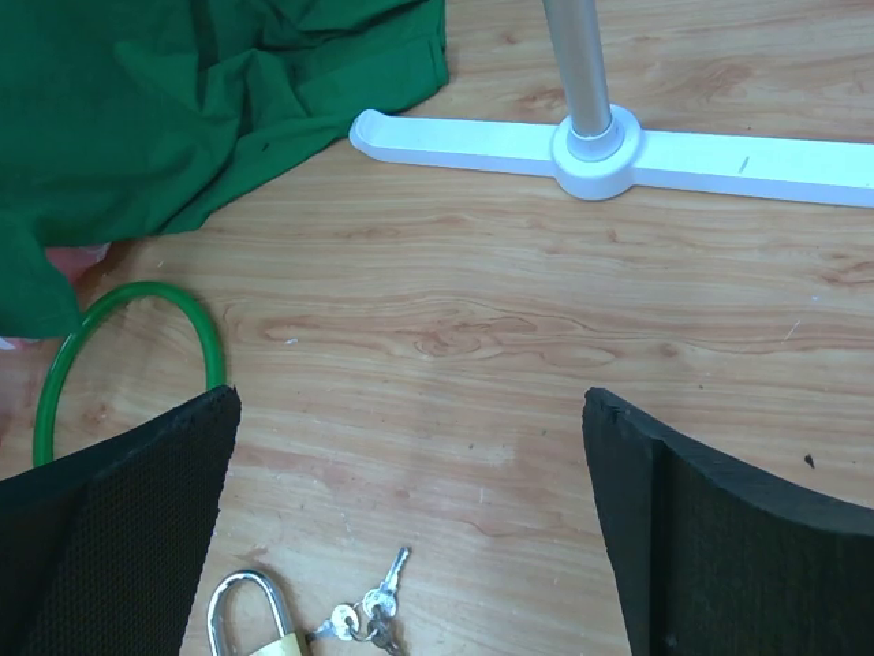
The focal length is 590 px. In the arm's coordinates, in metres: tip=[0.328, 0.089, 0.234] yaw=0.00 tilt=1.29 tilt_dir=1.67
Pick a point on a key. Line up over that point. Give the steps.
Key: pixel (381, 595)
Spot straight below the gripper: (546, 500)
Offset right in the image: about -0.101 m
Offset up in the image: about -0.051 m
Image right, in the arm's axes = (cos(yaw), sin(yaw)) = (cos(0.00), sin(0.00)) = (1.000, 0.000)
Image up, in the arm's axes = (-sin(yaw), cos(yaw)) = (0.000, 1.000)
Move = offset right * image right + offset up * image up = -0.101 * (1.000, 0.000) + (-0.051) * (0.000, 1.000) = (-0.101, -0.051) m
New position = tip + move = (0.328, 0.089) + (-0.101, -0.051) = (0.227, 0.038) m
Length of the move = sqrt((-0.101)^2 + (-0.051)^2) = 0.113 m
Lined up already (within 0.02 m)? 0.113 >= 0.02, so no
